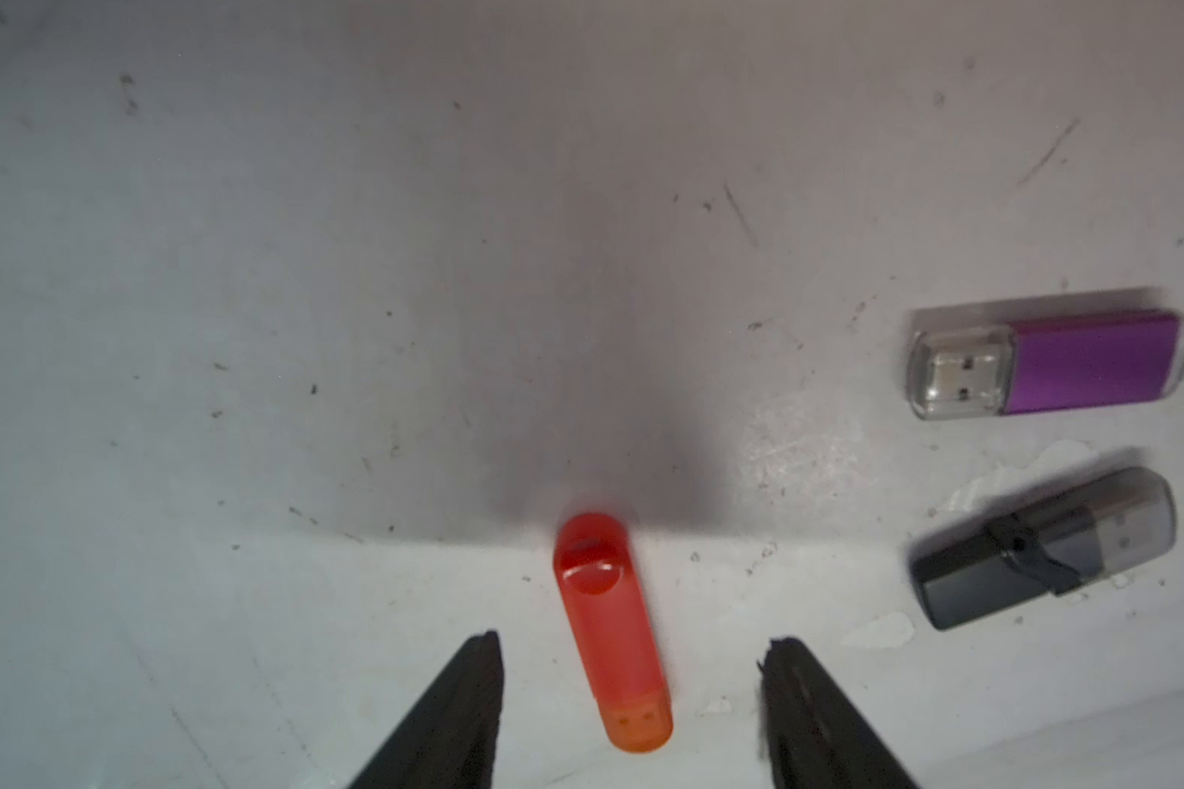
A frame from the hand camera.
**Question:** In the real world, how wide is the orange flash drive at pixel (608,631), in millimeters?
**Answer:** 18 millimetres

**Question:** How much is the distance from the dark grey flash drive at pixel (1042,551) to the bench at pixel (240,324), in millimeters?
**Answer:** 168 millimetres

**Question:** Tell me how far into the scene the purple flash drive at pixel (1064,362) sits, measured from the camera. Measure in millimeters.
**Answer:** 96 millimetres

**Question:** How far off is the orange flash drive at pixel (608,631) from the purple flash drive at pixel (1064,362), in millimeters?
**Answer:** 105 millimetres

